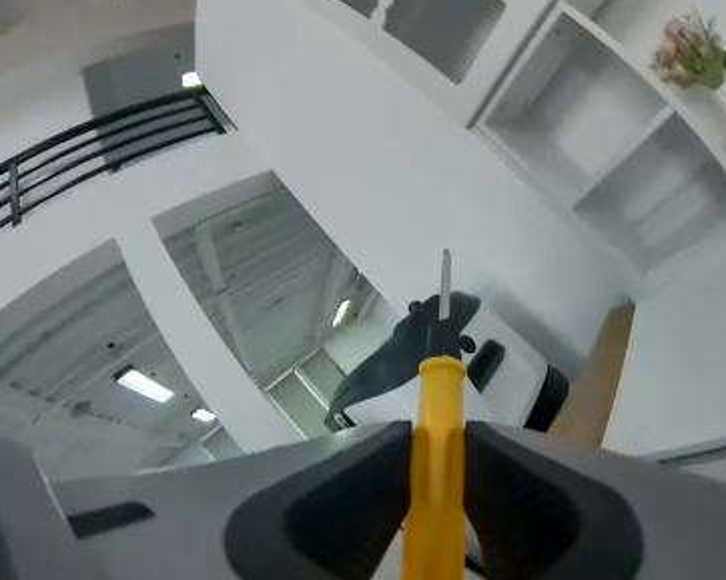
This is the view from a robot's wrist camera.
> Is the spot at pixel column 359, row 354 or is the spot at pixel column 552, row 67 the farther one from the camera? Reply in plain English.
From the camera's viewpoint, the farther of the spot at pixel column 359, row 354 and the spot at pixel column 552, row 67 is the spot at pixel column 359, row 354.
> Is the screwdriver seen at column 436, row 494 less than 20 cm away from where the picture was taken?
Yes.
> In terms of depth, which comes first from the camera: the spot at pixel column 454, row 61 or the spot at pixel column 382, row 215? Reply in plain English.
Comparing the spot at pixel column 454, row 61 with the spot at pixel column 382, row 215, the nearer to the camera is the spot at pixel column 454, row 61.
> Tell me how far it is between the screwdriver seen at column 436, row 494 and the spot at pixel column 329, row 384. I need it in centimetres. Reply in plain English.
The straight-line distance between the screwdriver seen at column 436, row 494 and the spot at pixel column 329, row 384 is 616.9 cm.
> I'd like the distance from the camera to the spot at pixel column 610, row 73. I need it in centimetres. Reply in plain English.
The depth of the spot at pixel column 610, row 73 is 42.7 cm.
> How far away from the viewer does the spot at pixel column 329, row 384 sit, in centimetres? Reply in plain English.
The distance between the camera and the spot at pixel column 329, row 384 comes out to 596.9 cm.
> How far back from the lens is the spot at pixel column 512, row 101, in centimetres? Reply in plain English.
Along the camera's viewing axis, the spot at pixel column 512, row 101 is 51.1 cm out.
